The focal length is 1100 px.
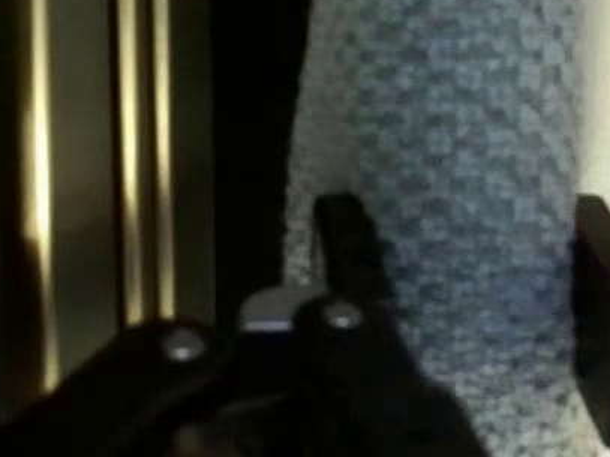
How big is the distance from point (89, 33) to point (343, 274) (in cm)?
5.6

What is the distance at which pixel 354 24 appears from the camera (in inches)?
6.16

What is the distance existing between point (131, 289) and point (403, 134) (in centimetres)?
5.7

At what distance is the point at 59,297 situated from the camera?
0.158 m

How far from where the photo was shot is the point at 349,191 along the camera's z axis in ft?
0.540

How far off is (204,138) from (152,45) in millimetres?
30

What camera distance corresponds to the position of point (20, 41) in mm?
145

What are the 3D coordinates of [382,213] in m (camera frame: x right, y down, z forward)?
(0.011, -0.002, 0.160)

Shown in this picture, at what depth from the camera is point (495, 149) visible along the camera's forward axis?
0.509 feet

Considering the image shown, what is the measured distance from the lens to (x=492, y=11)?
15.1 centimetres

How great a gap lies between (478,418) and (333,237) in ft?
0.113

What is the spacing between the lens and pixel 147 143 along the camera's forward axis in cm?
18.7

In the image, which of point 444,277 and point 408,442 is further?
point 444,277

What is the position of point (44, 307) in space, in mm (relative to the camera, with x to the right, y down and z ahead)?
(-36, 11, 153)

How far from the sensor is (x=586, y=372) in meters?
0.155

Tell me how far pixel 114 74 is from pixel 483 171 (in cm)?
6.1

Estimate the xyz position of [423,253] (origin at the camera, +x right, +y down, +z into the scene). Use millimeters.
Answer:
(17, 4, 159)

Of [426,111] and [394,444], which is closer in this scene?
[394,444]

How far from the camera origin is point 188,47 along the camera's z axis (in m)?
0.205
